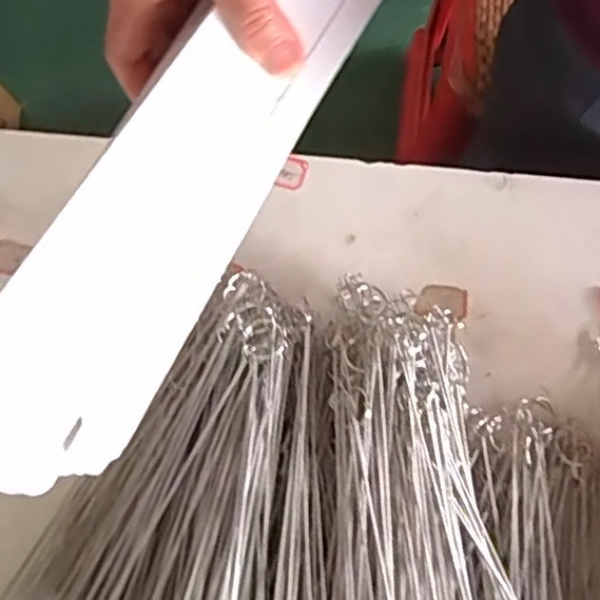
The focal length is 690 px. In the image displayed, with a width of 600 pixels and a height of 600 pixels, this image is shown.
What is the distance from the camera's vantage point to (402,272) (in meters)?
0.480

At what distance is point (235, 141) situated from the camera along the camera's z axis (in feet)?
1.062

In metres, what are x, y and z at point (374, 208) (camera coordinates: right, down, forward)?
(0.054, -0.066, 0.488)

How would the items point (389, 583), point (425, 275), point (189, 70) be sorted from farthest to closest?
point (425, 275)
point (389, 583)
point (189, 70)

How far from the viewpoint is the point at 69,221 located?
288mm

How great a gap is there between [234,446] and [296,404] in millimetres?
46

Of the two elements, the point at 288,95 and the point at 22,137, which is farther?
the point at 22,137

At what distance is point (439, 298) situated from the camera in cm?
47.4

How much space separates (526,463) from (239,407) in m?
0.180

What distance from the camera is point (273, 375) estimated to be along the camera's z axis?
41.9 centimetres

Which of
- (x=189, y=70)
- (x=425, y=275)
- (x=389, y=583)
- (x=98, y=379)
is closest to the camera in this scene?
(x=98, y=379)

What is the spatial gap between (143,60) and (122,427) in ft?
0.652

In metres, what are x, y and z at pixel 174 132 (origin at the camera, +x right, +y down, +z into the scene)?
(-0.057, -0.077, 0.311)

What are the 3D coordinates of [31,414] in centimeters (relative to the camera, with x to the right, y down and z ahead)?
(-10.1, 4.3, 26.8)

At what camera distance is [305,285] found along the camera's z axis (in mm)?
470

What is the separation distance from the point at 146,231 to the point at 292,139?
0.088m

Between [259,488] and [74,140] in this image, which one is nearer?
[259,488]

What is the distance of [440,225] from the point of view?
1.594 ft

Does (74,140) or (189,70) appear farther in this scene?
(74,140)

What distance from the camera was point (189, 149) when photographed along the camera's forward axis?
314mm

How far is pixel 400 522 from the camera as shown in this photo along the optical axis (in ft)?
1.309

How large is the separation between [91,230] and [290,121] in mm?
111

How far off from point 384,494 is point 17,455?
0.210 metres
